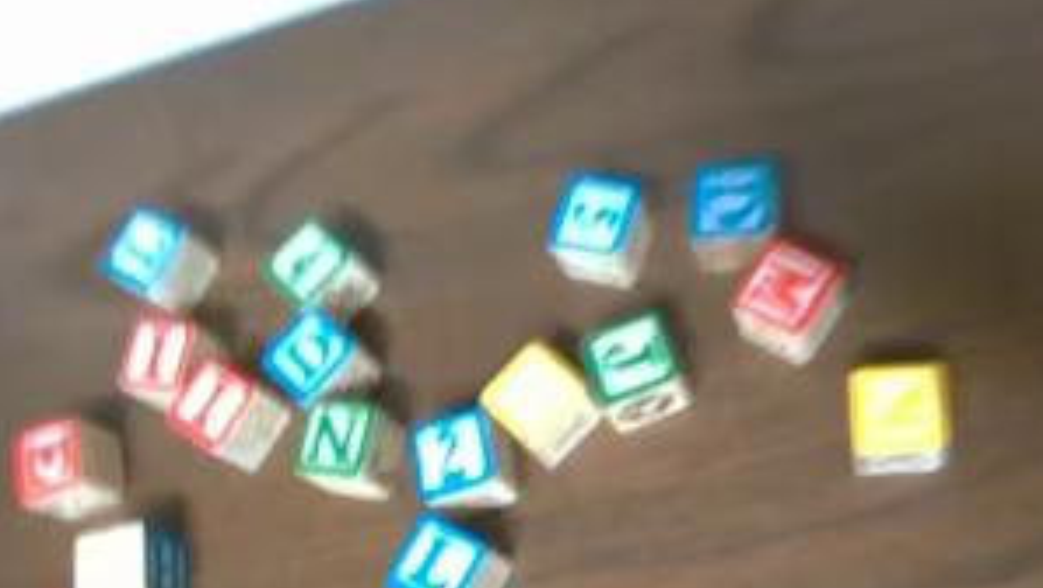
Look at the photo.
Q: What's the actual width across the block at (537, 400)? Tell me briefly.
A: For the block at (537, 400), the width is 3.8cm.
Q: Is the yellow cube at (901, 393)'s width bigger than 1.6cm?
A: yes
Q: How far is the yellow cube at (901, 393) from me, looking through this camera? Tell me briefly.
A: From the lens, the yellow cube at (901, 393) is about 39.4cm away.
